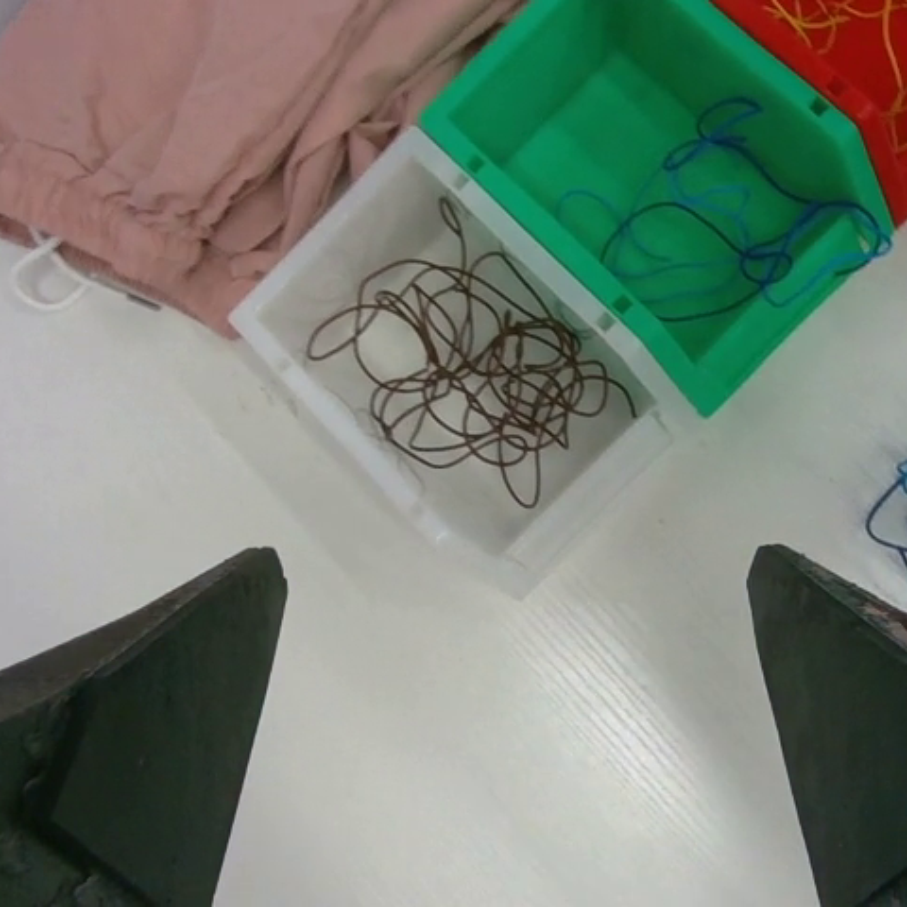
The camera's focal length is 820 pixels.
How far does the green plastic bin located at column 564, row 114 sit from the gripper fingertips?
approximately 33.7 cm
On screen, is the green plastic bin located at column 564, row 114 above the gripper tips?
yes
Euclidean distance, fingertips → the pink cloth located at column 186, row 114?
approximately 32.9 cm
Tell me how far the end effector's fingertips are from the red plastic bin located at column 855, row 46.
approximately 36.8 cm
